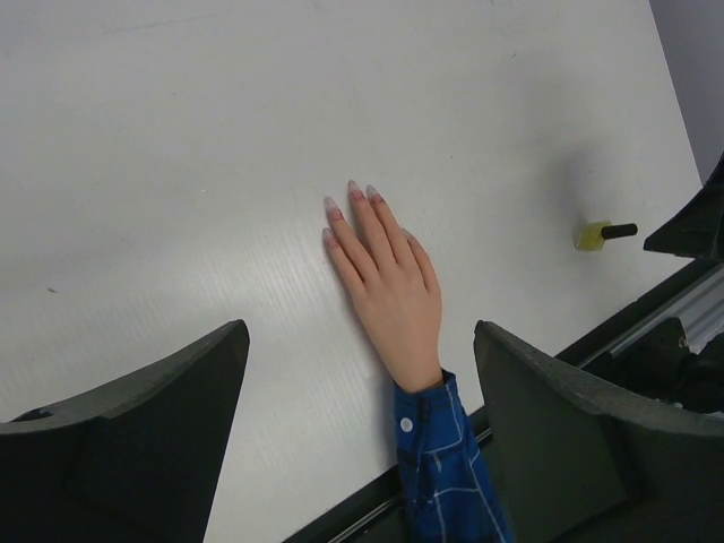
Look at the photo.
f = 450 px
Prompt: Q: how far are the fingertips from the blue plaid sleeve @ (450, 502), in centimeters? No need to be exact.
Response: 34 cm

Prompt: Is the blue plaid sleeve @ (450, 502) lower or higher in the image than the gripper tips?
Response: lower

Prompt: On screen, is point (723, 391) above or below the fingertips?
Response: below

